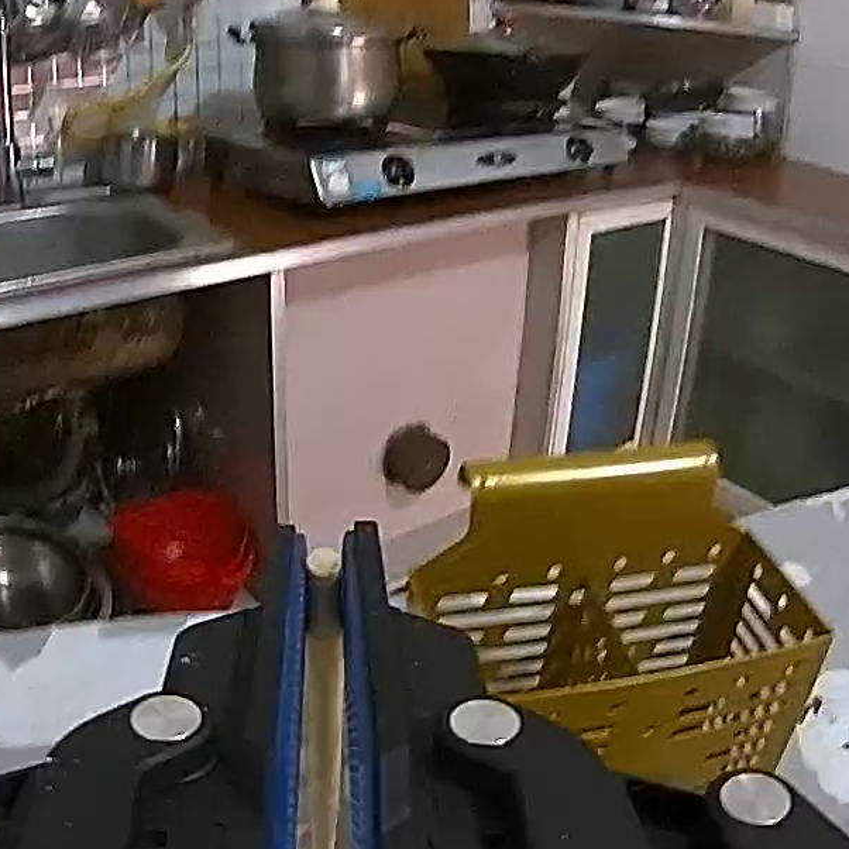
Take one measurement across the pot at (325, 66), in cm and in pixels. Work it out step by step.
Physical span ≈ 22.6 cm
Edge pixels: (254, 63), (398, 53)
Span in the image = √((398 - 254)² + (63 - 53)²) = 144 px
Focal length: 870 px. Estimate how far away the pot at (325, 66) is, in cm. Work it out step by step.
Distance from the camera = focal length · physical span / span in the image = 870 · 22.6 / 144 = 136.5 cm
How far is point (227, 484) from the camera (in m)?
1.37
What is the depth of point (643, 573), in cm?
33.1
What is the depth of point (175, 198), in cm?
137.4
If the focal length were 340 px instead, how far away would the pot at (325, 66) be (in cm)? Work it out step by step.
Distance from the camera = focal length · physical span / span in the image = 340 · 22.6 / 144 = 53.4 cm
